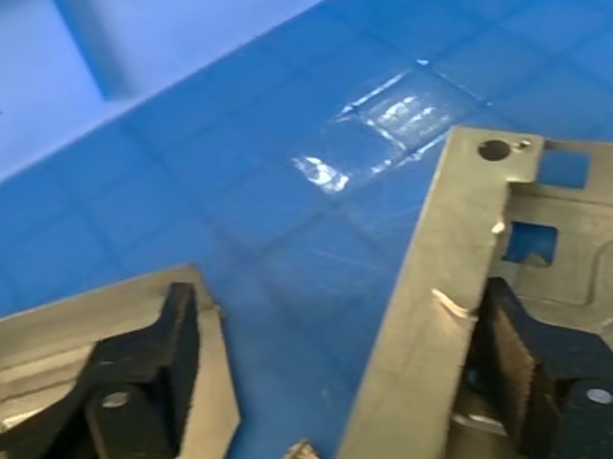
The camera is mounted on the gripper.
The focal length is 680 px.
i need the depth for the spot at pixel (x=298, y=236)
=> 0.223 metres.
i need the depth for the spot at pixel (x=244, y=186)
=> 0.242 metres.
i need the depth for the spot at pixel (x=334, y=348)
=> 0.193 metres.
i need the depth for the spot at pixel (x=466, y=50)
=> 0.271 metres.
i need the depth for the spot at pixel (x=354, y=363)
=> 0.189 metres.
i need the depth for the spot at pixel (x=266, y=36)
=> 0.300 metres.
